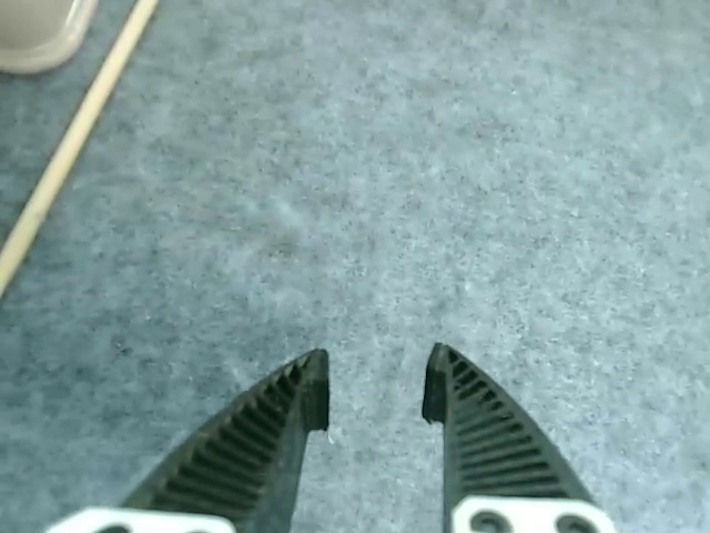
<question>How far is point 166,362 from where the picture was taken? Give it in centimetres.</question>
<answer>14.8</answer>
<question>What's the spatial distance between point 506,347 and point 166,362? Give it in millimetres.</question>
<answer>109</answer>
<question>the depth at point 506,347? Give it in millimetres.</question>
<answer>171</answer>
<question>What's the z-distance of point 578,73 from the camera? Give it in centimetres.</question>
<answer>21.3</answer>
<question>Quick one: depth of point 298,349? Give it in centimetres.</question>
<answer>15.7</answer>
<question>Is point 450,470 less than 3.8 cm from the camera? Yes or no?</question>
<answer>No</answer>
